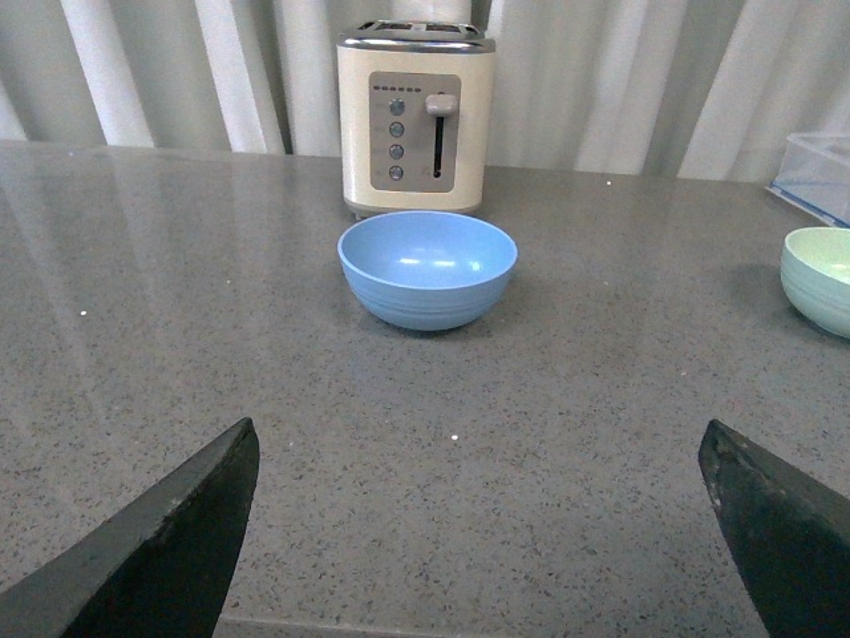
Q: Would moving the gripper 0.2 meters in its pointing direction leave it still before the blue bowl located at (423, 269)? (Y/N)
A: Y
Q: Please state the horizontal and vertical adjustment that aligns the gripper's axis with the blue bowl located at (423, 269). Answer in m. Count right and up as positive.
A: (-0.010, -0.120)
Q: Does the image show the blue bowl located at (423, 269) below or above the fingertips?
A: above
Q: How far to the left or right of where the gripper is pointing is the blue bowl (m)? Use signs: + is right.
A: -0.010
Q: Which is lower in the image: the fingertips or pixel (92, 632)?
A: pixel (92, 632)
